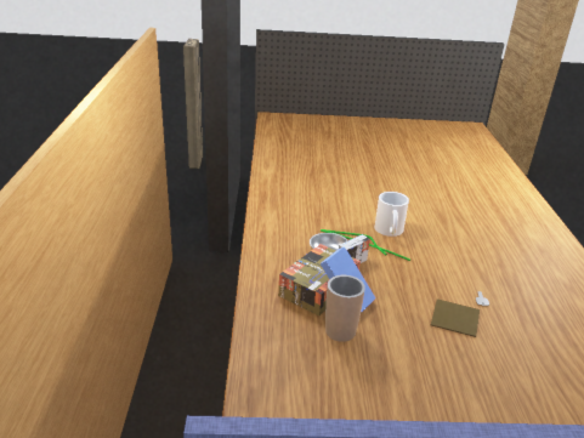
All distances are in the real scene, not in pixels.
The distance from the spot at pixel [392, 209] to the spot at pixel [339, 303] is 39cm.
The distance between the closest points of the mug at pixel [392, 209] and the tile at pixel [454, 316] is 20cm.
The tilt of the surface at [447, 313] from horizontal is 0 deg.
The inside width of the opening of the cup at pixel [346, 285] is 5cm.
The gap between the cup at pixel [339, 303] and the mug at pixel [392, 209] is 29cm.
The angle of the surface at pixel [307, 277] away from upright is 90 deg.
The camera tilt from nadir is 60 deg.
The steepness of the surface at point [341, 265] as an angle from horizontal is 46 deg.
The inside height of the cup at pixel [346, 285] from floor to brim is 10cm.
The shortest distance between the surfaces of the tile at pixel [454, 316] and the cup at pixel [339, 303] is 14cm.
